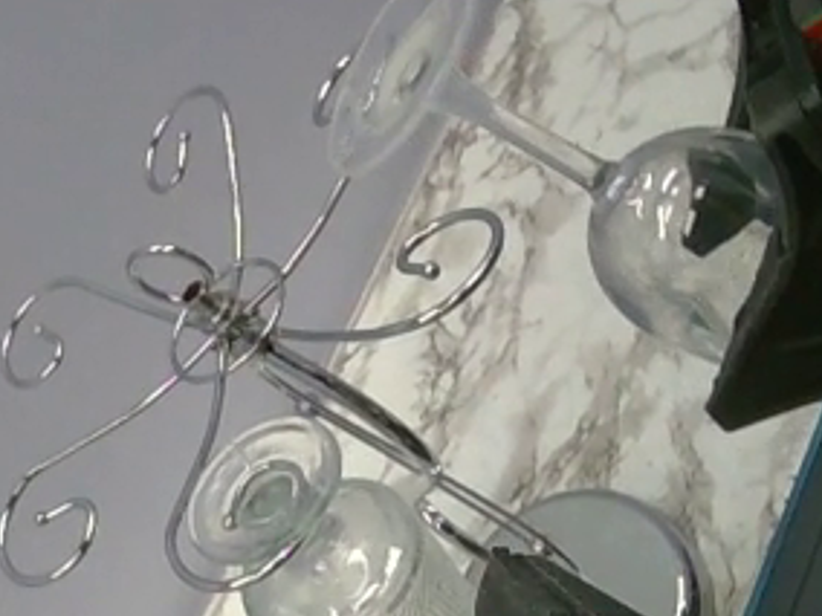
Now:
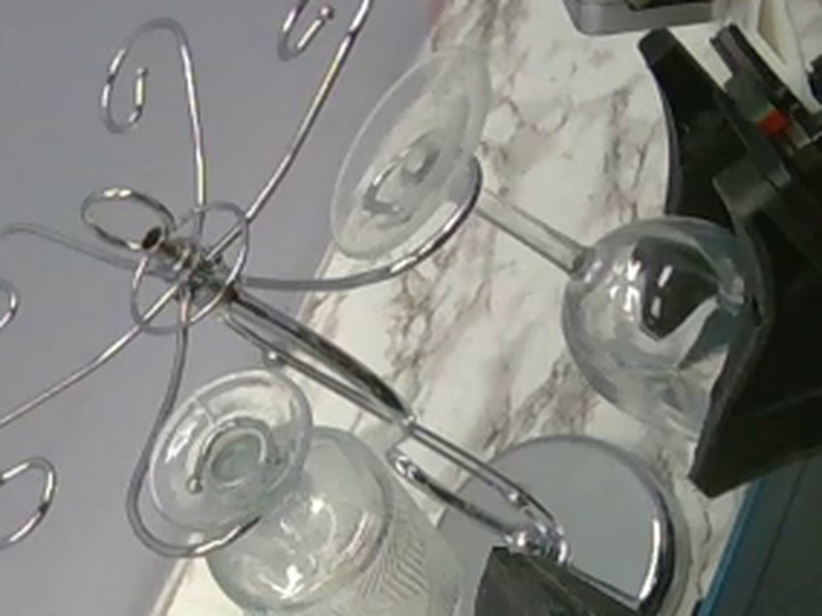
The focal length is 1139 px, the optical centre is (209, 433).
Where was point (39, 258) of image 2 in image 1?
[80, 311]
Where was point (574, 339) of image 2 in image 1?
moved
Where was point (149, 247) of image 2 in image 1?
[189, 300]
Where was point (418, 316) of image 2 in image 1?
[446, 372]
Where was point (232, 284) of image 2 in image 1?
[268, 336]
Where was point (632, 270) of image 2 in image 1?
moved
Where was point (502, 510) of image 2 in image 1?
hidden
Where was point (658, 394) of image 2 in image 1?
moved
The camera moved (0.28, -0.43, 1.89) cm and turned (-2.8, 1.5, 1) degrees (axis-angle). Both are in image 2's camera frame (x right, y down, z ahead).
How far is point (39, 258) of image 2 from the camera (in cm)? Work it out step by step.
Match in image 1: (80, 311)
Lens distortion: small
Corrected for the turn = (80, 311) rotated by (2.8, -1.5, -1) degrees = (46, 256)
Shift in x = 46 - 39 = 7 px, too small to triangulate
Estimated depth ≈ 72.7 cm
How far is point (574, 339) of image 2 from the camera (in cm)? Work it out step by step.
Match in image 1: it moved, so can't triangulate
Estimated depth ≈ 38.5 cm
